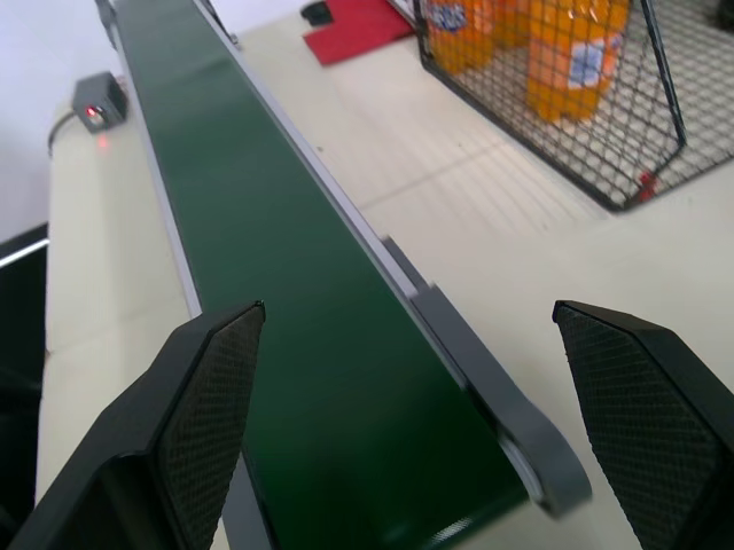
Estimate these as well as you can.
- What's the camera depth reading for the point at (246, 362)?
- From the viewpoint of this photo, the point at (246, 362) is 0.093 meters away.
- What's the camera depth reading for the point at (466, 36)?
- From the viewpoint of this photo, the point at (466, 36) is 0.378 meters away.
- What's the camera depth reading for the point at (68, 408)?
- From the viewpoint of this photo, the point at (68, 408) is 0.280 meters away.
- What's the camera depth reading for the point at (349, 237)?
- From the viewpoint of this photo, the point at (349, 237) is 0.201 meters away.
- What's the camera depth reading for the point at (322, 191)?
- From the viewpoint of this photo, the point at (322, 191) is 0.224 meters away.
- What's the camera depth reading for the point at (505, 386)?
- From the viewpoint of this photo, the point at (505, 386) is 0.146 meters away.
